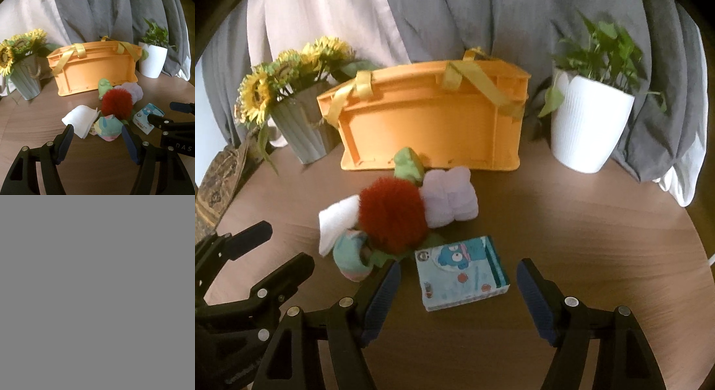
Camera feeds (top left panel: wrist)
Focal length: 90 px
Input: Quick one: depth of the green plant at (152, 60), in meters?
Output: 0.308m.
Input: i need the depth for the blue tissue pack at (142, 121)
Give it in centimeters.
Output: 17.3cm.
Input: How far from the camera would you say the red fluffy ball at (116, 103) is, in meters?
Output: 0.183m.
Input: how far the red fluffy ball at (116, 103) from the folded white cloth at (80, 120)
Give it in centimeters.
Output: 9.5cm.
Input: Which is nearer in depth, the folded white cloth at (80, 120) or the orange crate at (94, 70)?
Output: The folded white cloth.
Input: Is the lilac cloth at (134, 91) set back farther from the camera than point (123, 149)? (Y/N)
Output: Y.
